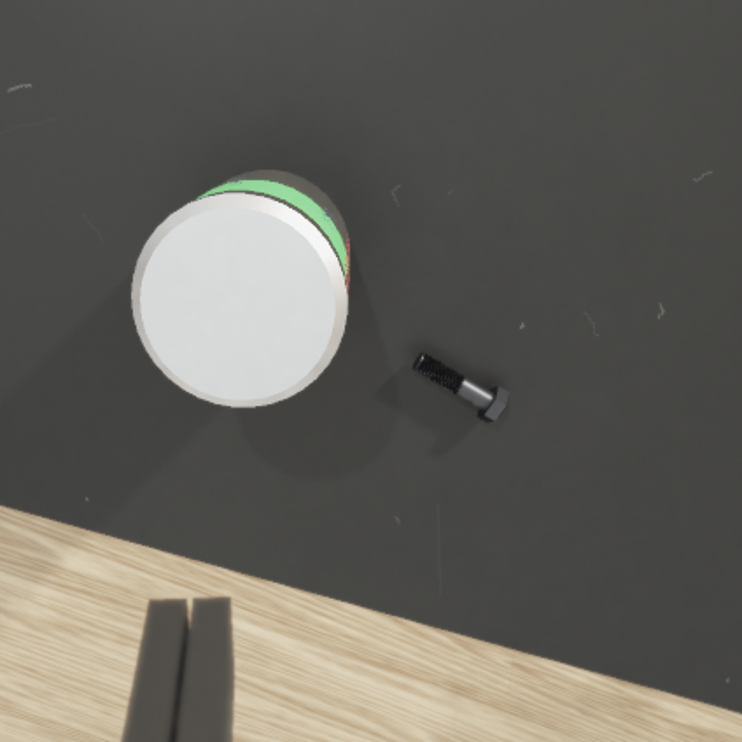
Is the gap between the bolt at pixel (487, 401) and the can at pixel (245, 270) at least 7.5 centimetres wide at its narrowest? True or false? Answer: False
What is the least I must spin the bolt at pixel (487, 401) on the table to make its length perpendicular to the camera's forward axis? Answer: 32°
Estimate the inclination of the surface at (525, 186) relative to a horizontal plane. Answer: 0°
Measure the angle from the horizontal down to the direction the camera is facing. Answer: 72°
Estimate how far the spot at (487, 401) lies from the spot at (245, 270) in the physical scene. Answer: 16.0 centimetres
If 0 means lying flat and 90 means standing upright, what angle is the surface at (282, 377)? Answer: 1°
